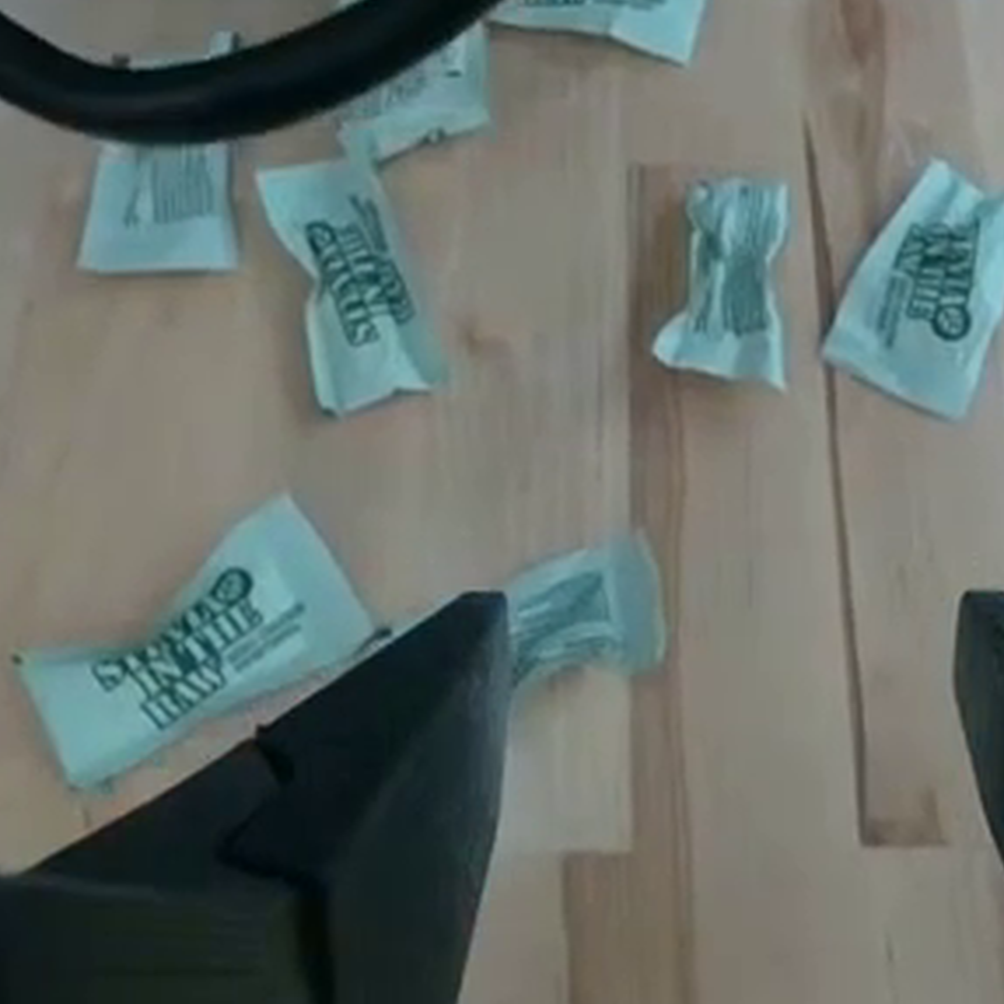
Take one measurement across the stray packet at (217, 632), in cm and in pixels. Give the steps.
Physical span ≈ 6.1 cm
Edge pixels: (47, 732), (337, 563)
Span in the image = √((337 − 47)² + (732 − 563)²) = 336 px
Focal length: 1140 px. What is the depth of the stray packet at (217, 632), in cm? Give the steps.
Depth = focal length × physical span ÷ span in the image = 1140 × 6.1 ÷ 336 = 20.7 cm
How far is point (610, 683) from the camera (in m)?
0.225
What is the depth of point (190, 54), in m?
0.276
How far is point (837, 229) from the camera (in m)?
0.267
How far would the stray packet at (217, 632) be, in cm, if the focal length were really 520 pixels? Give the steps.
Depth = focal length × physical span ÷ span in the image = 520 × 6.1 ÷ 336 = 9.4 cm
